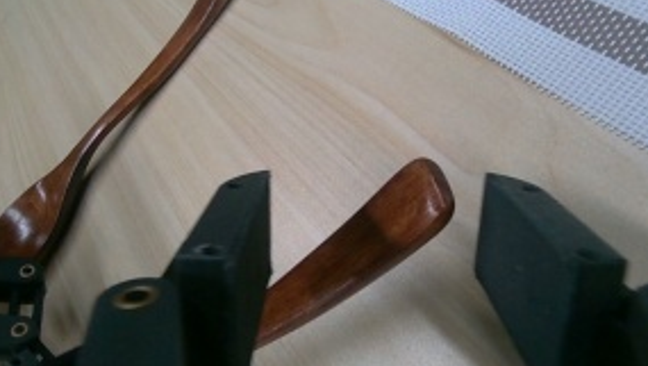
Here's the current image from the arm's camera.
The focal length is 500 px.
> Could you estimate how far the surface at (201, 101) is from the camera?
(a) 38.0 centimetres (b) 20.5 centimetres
b
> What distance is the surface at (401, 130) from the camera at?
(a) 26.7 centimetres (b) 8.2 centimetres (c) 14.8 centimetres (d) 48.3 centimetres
c
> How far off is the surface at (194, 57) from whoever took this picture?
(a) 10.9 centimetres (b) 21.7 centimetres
b
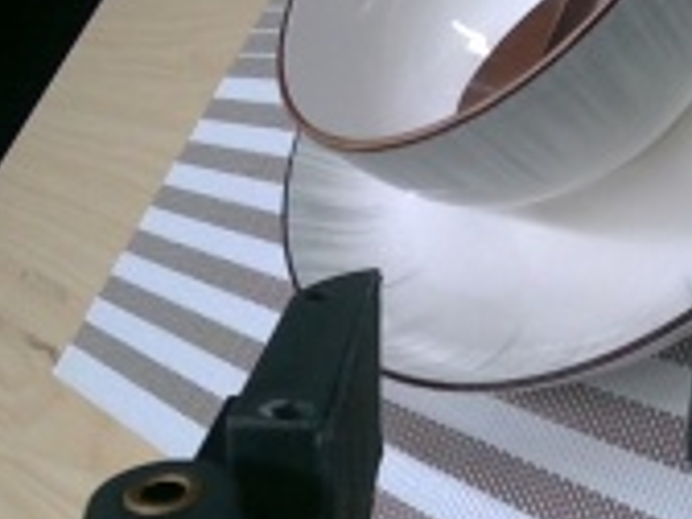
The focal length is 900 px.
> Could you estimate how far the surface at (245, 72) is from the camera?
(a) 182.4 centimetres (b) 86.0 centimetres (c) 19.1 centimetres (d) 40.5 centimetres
d
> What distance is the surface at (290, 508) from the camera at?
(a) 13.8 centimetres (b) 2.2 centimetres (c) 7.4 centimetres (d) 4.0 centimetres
c
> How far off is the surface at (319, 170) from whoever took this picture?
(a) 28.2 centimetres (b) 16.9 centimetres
a
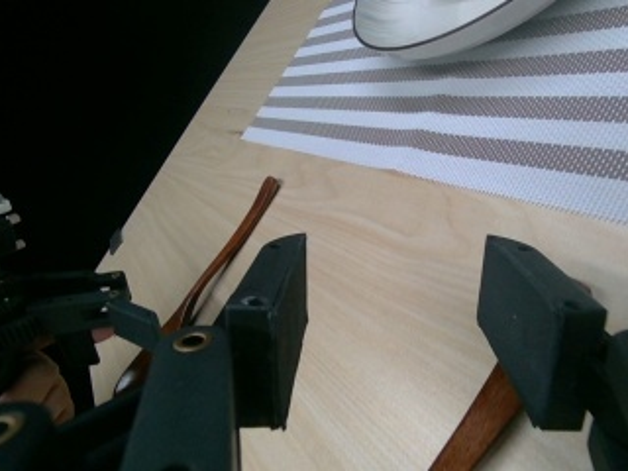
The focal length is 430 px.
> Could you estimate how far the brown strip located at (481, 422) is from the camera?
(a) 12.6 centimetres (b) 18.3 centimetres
a
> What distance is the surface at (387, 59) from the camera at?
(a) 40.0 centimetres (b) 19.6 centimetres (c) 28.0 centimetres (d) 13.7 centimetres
c
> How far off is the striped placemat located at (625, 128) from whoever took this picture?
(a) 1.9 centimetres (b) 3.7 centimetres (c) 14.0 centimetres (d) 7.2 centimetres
c
